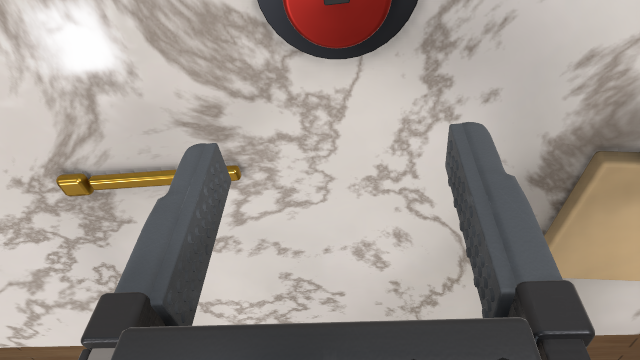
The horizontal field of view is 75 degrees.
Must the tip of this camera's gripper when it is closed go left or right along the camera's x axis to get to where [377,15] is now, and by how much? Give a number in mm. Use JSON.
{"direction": "right", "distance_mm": 28}

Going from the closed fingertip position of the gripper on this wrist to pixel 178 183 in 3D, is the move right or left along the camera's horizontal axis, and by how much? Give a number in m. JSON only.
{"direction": "left", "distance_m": 0.043}

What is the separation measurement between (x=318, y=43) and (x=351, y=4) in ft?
0.095

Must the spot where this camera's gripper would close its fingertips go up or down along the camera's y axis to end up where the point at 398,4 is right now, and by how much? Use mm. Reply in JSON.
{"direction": "up", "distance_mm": 97}

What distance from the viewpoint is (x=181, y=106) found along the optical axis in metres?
0.323

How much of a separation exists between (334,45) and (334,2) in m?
0.026

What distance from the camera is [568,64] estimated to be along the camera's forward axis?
0.939ft

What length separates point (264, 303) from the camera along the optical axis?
0.527m

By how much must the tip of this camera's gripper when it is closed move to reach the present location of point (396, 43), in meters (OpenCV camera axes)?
(0.048, -0.084, 0.151)

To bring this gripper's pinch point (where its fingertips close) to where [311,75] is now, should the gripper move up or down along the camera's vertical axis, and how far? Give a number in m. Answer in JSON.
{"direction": "up", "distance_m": 0.067}

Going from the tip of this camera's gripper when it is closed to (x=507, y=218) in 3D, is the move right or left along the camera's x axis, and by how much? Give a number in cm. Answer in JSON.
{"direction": "right", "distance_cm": 3.7}

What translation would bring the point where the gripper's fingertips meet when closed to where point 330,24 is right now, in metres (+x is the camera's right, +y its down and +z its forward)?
(0.002, -0.079, 0.104)

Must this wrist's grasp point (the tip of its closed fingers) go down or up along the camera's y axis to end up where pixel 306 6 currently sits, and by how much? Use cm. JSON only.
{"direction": "up", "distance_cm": 8.7}

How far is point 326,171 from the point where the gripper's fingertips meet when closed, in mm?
235

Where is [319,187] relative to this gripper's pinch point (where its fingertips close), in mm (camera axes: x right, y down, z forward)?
(-4, 15, 249)

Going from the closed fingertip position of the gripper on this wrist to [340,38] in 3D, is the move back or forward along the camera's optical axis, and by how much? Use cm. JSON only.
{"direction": "forward", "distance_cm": 11.0}

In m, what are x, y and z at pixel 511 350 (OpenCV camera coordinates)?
(0.029, 0.025, 0.062)

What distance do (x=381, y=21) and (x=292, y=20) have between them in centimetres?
5.0

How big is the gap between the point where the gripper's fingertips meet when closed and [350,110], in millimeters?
196

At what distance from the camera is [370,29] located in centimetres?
23.6
